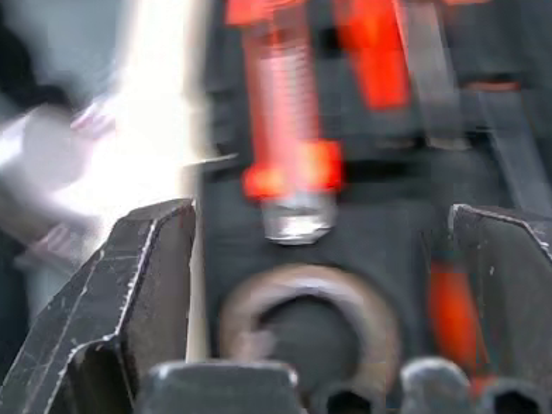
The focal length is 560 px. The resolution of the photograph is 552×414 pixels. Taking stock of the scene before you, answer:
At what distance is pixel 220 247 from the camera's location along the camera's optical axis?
0.667 feet

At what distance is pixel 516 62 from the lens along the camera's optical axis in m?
0.22

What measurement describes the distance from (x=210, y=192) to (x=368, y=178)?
6.0 cm

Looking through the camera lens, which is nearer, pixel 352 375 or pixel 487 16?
pixel 352 375

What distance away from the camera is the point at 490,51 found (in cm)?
22.3

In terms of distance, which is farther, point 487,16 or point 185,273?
point 487,16

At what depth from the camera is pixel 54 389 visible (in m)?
0.06

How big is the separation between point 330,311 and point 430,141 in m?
0.08

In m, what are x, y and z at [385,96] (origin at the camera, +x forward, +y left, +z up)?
(0.222, -0.044, 0.045)

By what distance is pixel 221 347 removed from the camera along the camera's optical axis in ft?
0.61

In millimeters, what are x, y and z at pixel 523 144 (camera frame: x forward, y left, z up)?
(201, -90, 23)

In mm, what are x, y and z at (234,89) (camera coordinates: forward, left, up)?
(237, 18, 50)

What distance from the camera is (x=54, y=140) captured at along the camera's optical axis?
0.48 metres

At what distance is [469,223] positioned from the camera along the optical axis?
10.0 centimetres

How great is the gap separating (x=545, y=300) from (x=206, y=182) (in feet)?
0.52

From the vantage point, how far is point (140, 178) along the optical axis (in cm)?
25.5

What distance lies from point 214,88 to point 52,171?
0.27 metres

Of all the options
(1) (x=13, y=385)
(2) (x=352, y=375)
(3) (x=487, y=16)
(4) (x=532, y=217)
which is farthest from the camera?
(3) (x=487, y=16)

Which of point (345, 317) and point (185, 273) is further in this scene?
point (345, 317)

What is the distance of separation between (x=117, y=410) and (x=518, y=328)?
55 millimetres

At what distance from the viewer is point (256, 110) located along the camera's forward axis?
9.00 inches

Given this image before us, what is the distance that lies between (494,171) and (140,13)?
21.7cm

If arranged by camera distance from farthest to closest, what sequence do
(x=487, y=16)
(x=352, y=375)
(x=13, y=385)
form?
(x=487, y=16) > (x=352, y=375) > (x=13, y=385)
